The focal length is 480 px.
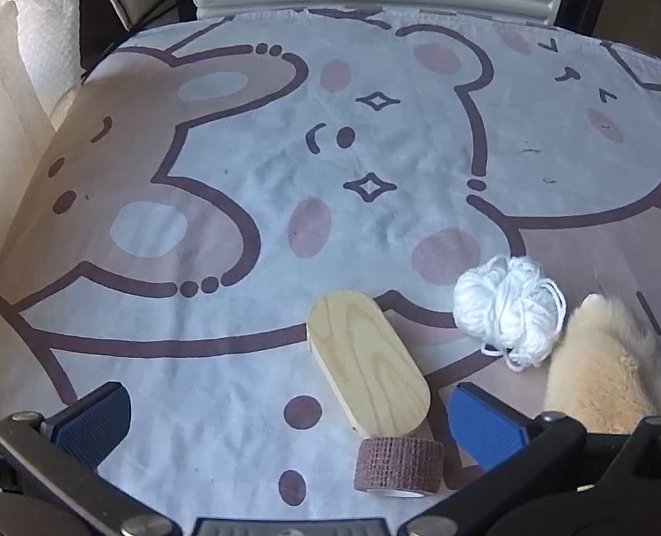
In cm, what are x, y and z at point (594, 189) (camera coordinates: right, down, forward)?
(21.9, -6.4, 35.1)

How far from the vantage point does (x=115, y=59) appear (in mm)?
462

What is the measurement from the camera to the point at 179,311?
0.988ft

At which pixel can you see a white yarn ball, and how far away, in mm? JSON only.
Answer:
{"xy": [507, 311], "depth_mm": 255}

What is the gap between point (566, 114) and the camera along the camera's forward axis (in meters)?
0.399

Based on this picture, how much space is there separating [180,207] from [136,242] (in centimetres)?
4.2

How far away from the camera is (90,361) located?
0.285 meters

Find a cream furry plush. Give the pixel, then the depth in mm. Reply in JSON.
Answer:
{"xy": [608, 377], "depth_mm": 197}

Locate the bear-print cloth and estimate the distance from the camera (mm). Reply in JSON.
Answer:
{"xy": [264, 164], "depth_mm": 362}

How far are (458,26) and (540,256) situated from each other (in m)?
0.287

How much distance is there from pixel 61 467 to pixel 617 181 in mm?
427

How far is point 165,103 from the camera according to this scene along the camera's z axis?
415mm

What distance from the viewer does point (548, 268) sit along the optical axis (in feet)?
1.026

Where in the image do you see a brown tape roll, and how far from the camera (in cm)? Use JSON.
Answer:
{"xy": [399, 465], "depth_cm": 21.1}

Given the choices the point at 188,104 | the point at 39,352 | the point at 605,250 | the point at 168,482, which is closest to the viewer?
the point at 168,482

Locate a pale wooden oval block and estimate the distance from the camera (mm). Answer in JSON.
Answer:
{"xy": [366, 365], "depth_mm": 257}

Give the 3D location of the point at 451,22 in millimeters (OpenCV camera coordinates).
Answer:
(135, -263, 460)

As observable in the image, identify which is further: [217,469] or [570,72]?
[570,72]

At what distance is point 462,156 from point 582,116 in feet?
0.495

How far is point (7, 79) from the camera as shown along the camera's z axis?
12.20 inches

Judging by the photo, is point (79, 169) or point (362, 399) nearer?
point (362, 399)

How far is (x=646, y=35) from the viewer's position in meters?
0.841
